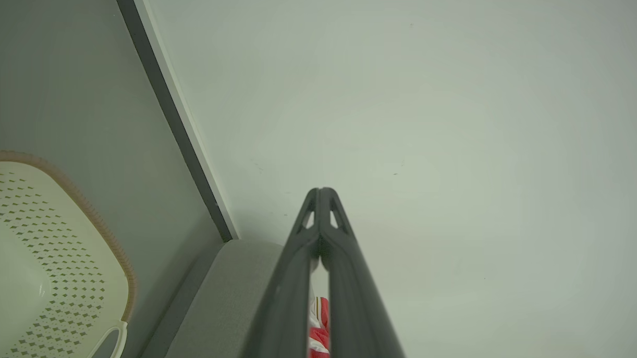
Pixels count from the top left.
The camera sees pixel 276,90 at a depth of 59.0 centimetres.
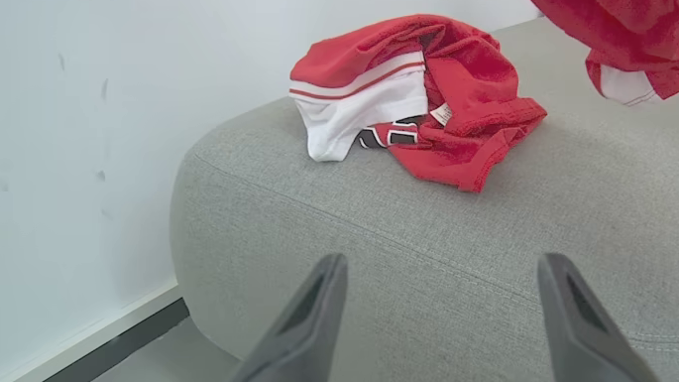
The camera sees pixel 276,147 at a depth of 49.1 centimetres.
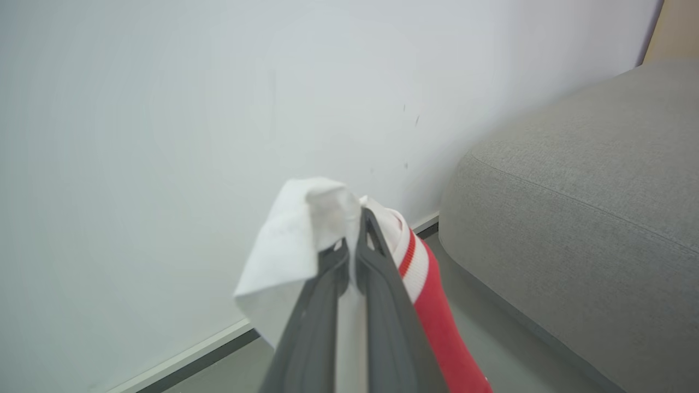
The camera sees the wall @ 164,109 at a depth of 31.8 centimetres.
